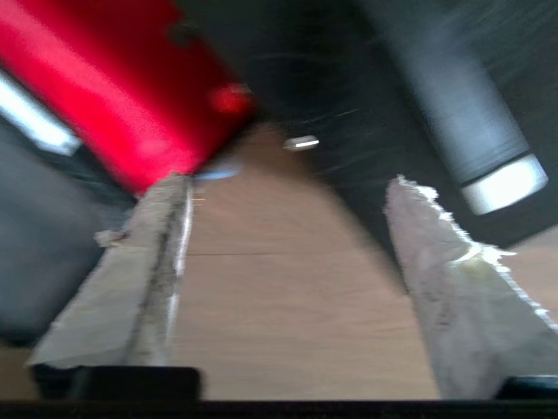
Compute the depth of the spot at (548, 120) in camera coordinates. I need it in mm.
Around 199 mm.
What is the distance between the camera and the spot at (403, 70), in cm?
Around 18.5 cm.
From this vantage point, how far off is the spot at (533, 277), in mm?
About 417 mm.
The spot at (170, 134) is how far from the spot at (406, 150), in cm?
About 14.9 cm.
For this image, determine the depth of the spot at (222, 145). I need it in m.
I'd estimate 0.278 m.
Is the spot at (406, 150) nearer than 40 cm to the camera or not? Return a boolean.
True
